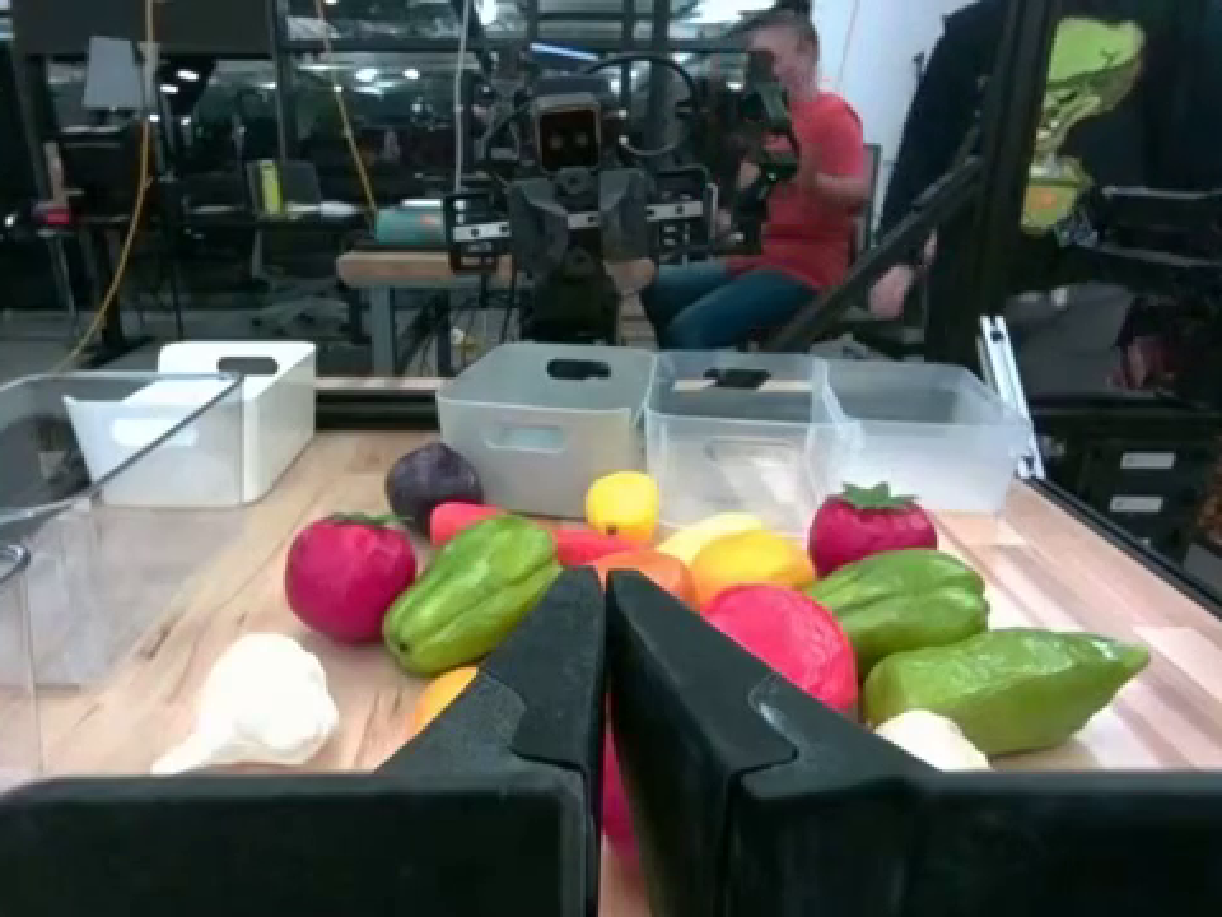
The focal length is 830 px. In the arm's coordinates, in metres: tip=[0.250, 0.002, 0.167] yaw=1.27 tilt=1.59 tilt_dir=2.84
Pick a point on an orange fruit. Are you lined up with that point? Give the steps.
Orange fruit: at (747, 559)
Spot straight below the gripper: below the image
Error right in the image ≈ 0.104 m
Error up in the image ≈ 0.287 m
Image right, in the arm's axes = (cos(yaw), sin(yaw)) = (cos(1.27), sin(1.27)) = (0.296, 0.955)
Image up, in the arm's axes = (-sin(yaw), cos(yaw)) = (-0.955, 0.296)
Move = error right · image right + error up · image up = 0.104 · (0.296, 0.955) + 0.287 · (-0.955, 0.296) = (-0.243, 0.184) m
New position = tip + move = (0.250, 0.002) + (-0.243, 0.184) = (0.007, 0.186) m
Distance to move = √((-0.243)² + 0.184²) = 0.305 m
Lined up (within 0.02 m)? 0.305 ≥ 0.02, so no
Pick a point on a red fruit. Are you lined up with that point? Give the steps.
Red fruit: at (869, 523)
Spot straight below the gripper: below the image
Error right in the image ≈ 0.173 m
Error up in the image ≈ 0.308 m
Image right, in the arm's axes = (cos(yaw), sin(yaw)) = (cos(1.27), sin(1.27)) = (0.296, 0.955)
Image up, in the arm's axes = (-sin(yaw), cos(yaw)) = (-0.955, 0.296)
Move = error right · image right + error up · image up = 0.173 · (0.296, 0.955) + 0.308 · (-0.955, 0.296) = (-0.243, 0.256) m
New position = tip + move = (0.250, 0.002) + (-0.243, 0.256) = (0.007, 0.258) m
Distance to move = √((-0.243)² + 0.256²) = 0.353 m
Lined up (within 0.02 m)? 0.353 ≥ 0.02, so no
